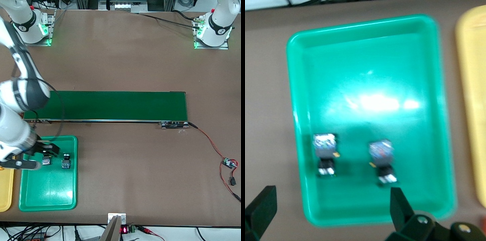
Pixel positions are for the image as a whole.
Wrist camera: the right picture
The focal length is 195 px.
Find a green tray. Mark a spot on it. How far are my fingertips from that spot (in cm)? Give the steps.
Where the fingertips would meet: pixel (335, 191), depth ≈ 16.4 cm
Green tray: pixel (367, 56), depth ≈ 34.4 cm
Forward = object depth - fingertip depth = 34.4 - 16.4 = 18.0 cm
Right of the fingertips ≈ 4.5 cm
Down from the fingertips ≈ -17.6 cm
Total distance = √(forward² + right² + down²) = √(18.0² + 4.5² + (-17.6)²) = 25.6 cm
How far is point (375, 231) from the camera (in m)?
0.350
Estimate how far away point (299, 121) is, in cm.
33.8
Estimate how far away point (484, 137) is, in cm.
32.9
